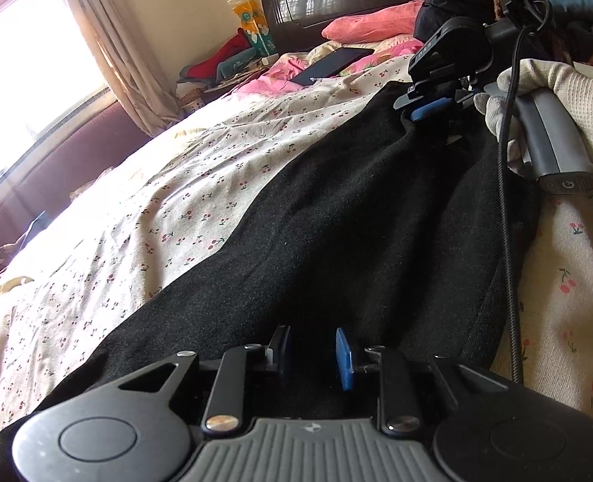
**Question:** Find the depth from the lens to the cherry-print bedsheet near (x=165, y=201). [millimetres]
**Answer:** 417

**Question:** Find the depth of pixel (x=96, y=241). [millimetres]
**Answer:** 424

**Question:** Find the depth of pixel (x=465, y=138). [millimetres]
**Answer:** 251

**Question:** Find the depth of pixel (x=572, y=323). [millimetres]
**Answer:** 106

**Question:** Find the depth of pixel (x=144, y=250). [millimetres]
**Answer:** 327

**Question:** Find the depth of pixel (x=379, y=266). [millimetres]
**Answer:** 180

